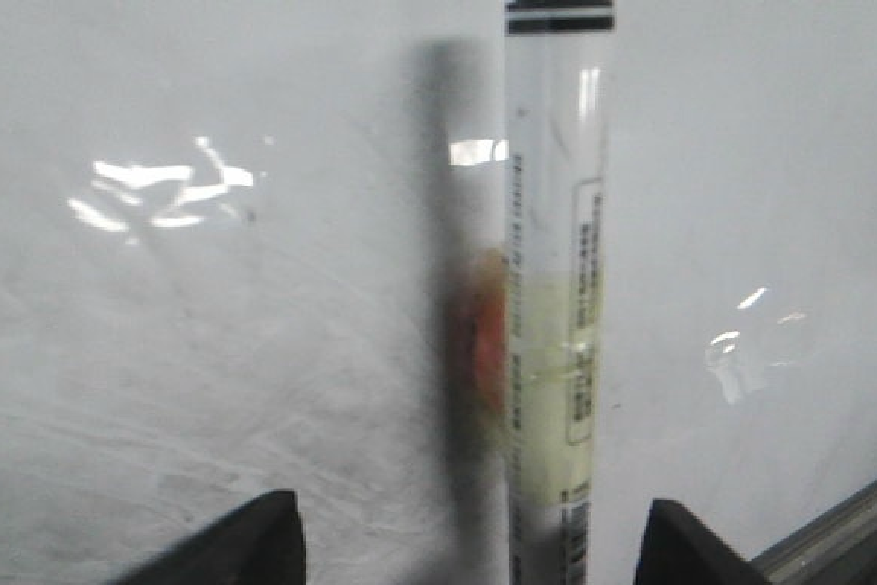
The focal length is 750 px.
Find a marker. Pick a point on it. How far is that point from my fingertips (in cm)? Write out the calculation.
Where the fingertips would meet: at (470, 548), depth ≈ 11.6 cm
Marker: at (558, 46), depth ≈ 10.4 cm
Ahead = object depth - fingertip depth = 10.4 - 11.6 = -1.2 cm
Right of the fingertips ≈ 1.2 cm
Down from the fingertips ≈ -7.3 cm
Distance = √(ahead² + right² + down²) = √((-1.2)² + 1.2² + (-7.3)²) = 7.5 cm
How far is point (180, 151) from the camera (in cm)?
10.3
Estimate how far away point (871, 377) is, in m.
0.255
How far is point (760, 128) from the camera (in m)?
0.181
